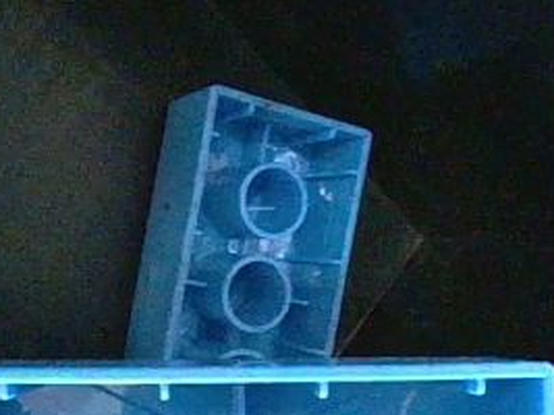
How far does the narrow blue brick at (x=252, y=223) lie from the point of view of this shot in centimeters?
About 14.1 cm from the camera.
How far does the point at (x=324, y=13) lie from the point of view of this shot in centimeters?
About 13.9 cm from the camera.
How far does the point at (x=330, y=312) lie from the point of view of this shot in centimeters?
About 14.3 cm from the camera.
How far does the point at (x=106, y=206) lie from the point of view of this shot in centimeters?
About 14.8 cm from the camera.
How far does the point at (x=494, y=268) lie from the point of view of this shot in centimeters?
About 15.8 cm from the camera.
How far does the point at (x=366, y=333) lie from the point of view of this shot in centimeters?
About 17.2 cm from the camera.
